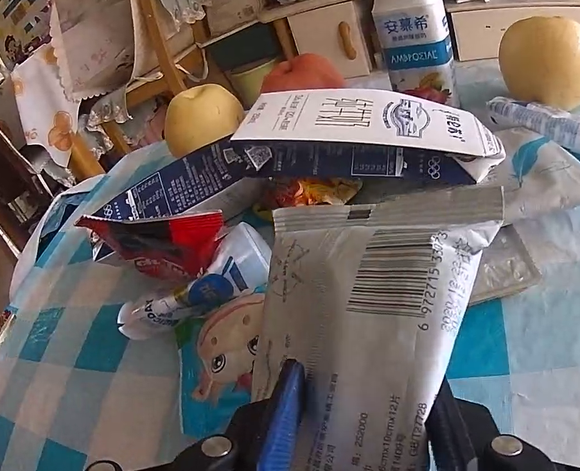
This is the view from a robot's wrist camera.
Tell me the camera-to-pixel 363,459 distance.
3.4 inches
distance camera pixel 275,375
4.7 inches
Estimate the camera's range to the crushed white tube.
7.3 inches
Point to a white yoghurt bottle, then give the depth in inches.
412,27, 9.3 inches
